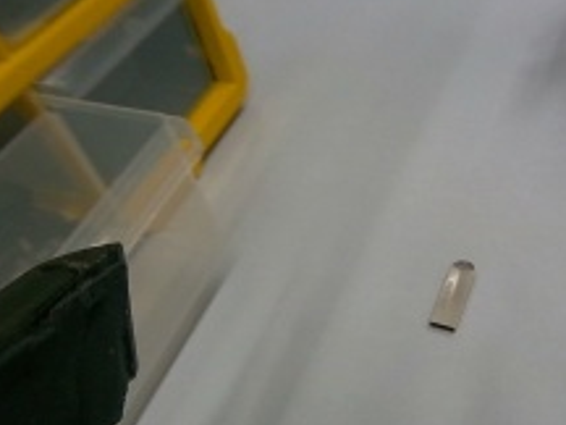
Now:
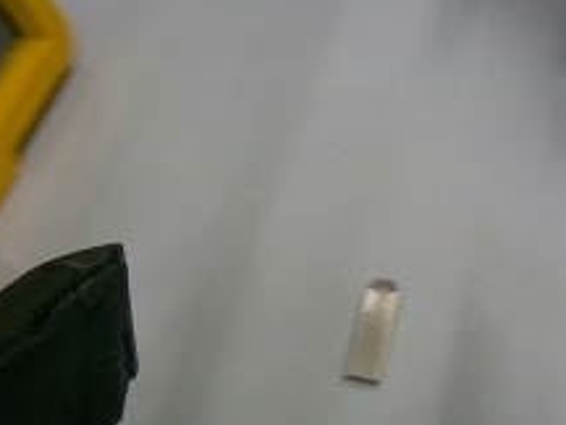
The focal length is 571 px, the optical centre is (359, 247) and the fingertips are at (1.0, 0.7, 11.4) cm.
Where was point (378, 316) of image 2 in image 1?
[458, 285]
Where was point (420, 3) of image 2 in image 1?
[511, 75]
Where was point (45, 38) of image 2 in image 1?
[232, 82]
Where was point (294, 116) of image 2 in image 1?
[405, 148]
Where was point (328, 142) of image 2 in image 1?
[430, 167]
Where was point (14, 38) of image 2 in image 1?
[212, 81]
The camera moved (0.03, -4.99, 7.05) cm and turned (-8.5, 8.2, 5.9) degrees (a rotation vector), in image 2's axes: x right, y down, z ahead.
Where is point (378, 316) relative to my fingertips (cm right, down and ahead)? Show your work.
Same point in image 1: (458, 285)
Lens distortion: small
Without the rotation = (458, 285) rotated by (8.5, -8.2, -5.9) degrees = (374, 194)
Disparity in y = 194 - 316 = -122 px
Pixels from centre = 194 - 247 = -53 px
Depth = (focal length * move down - pixels from centre * move ahead) / disparity = (571 * (-4.99) - (-53) * 7.05) / (-122) = (-2849.29 - (-373.65)) / (-122) = -2475.64 / (-122) = 20.3 cm
Right of the camera = (x - centre x) * depth / focal length = (378 - 359) * 20.3 / 571 = 0.7 cm
Down from the camera = (y - centre y) * depth / focal length = (316 - 247) * 20.3 / 571 = 2.5 cm
From the fingertips = (right, down, depth) - fingertips = (0.7, 2.5, 20.3) - (1.0, 0.7, 11.4) = (-0.3, 1.8, 8.9) cm
Between the fingers? no
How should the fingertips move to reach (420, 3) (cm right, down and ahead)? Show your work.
Same point in image 1: (511, 75)
Lens distortion: small
Without the rotation = (511, 75) rotated by (8.5, -8.2, -5.9) degrees = (409, -28)
Disparity in y = -28 - 3 = -31 px
Pixels from centre = -28 - 247 = -275 px
Depth = (focal length * move down - pixels from centre * move ahead) / disparity = (571 * (-4.99) - (-275) * 7.05) / (-31) = (-2849.29 - (-1938.75)) / (-31) = -910.54 / (-31) = 29.4 cm
Right of the camera = (x - centre x) * depth / focal length = (420 - 359) * 29.4 / 571 = 3.1 cm
Down from the camera = (y - centre y) * depth / focal length = (3 - 247) * 29.4 / 571 = -12.6 cm
From the fingertips = (right, down, depth) - fingertips = (3.1, -12.6, 29.4) - (1.0, 0.7, 11.4) = (2.1, -13.3, 18.0) cm
Between the fingers? no
